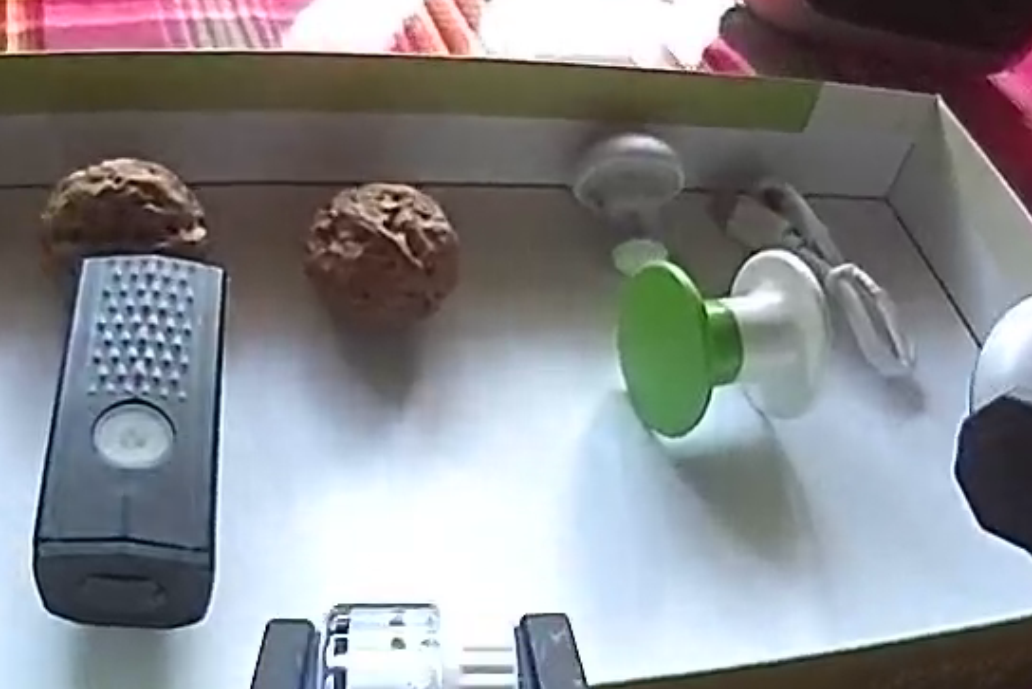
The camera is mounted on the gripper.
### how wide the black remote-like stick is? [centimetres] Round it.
Around 3 centimeters, I'd say.

